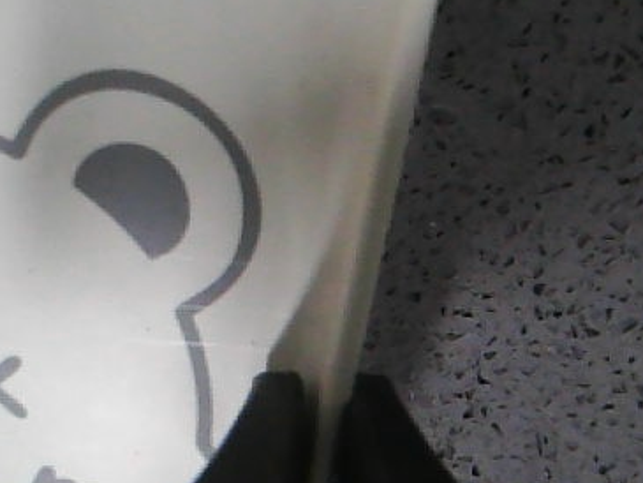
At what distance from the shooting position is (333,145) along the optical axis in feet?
0.401

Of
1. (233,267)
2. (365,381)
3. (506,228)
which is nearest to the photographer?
(365,381)

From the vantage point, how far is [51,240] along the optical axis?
0.138m

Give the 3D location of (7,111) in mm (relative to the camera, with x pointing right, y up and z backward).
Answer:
(-47, 19, -130)

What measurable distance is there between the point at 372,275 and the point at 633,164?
2.10 inches

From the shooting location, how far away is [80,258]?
0.138 metres

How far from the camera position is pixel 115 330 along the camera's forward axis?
14.0 cm

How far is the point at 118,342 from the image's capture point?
0.461ft

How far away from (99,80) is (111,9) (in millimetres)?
11

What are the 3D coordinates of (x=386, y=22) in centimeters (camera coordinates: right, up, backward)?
(0.8, 2.9, -11.3)

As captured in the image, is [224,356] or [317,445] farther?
[224,356]

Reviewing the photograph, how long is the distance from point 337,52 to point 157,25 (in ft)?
0.080

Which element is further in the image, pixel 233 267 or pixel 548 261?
pixel 548 261

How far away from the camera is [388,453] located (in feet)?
0.307

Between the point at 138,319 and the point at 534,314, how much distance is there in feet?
0.235

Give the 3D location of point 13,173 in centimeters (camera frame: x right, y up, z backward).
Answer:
(-4.8, 1.1, -13.5)

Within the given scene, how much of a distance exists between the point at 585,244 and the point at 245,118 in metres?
0.070

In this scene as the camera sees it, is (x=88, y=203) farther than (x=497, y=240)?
No

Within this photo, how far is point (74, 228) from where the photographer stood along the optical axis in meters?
0.137

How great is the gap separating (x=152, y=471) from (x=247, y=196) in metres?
0.049

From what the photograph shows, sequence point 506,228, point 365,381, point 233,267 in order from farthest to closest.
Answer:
1. point 506,228
2. point 233,267
3. point 365,381

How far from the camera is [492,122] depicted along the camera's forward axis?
154mm

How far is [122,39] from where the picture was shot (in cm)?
11.8
